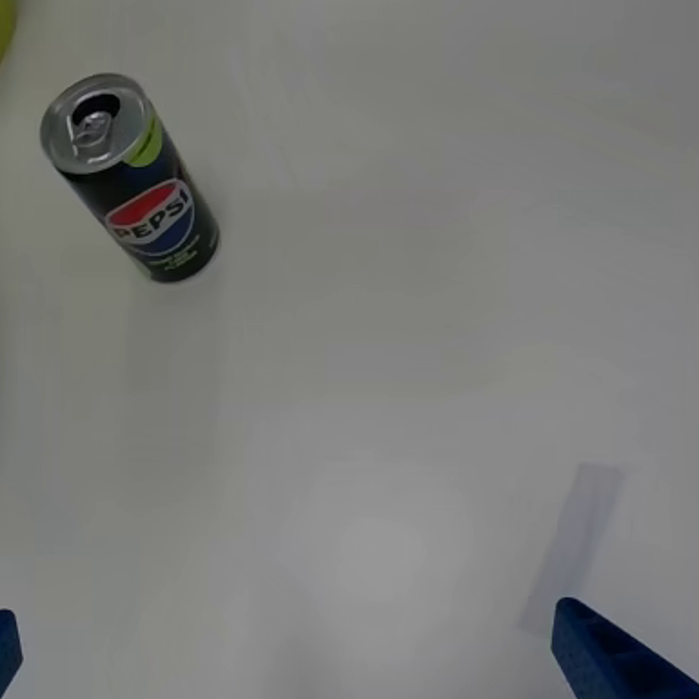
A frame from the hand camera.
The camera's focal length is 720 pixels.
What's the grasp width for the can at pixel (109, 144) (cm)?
4.7 cm
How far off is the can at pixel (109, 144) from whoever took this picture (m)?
0.309 m
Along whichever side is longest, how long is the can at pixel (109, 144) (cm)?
11.0 cm
